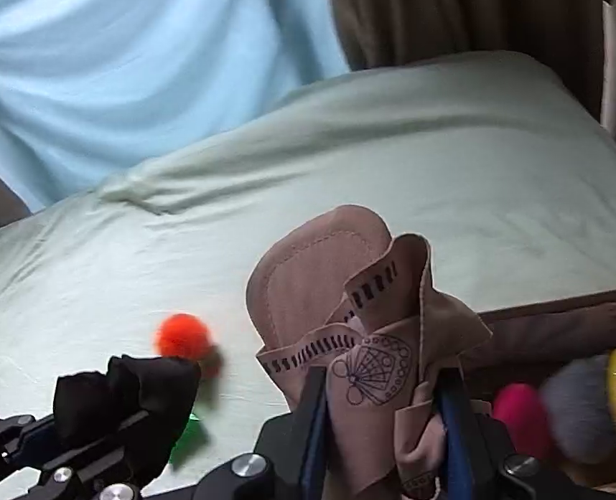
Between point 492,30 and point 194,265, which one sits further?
point 492,30

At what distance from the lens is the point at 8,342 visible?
0.73 metres

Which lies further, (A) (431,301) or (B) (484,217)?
(B) (484,217)

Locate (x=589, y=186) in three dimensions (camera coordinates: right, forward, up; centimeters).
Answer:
(33.9, 45.5, 8.3)

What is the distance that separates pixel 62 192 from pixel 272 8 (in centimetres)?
83.5

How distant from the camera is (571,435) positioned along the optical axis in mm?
262

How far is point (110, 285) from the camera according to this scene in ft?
2.29

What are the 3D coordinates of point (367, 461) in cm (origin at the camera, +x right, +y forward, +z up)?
(1.3, 9.7, -5.1)

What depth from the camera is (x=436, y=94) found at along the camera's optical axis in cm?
63.5

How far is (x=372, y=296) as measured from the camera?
0.358 ft

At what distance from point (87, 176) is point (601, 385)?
51.20 inches

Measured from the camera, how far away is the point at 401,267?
0.11 m

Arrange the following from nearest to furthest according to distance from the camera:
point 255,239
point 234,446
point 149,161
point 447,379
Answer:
point 447,379
point 234,446
point 255,239
point 149,161

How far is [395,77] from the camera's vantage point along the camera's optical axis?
0.68 metres

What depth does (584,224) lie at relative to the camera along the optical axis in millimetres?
428

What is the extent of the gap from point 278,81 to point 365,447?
1.02m

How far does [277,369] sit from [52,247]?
93.2 cm
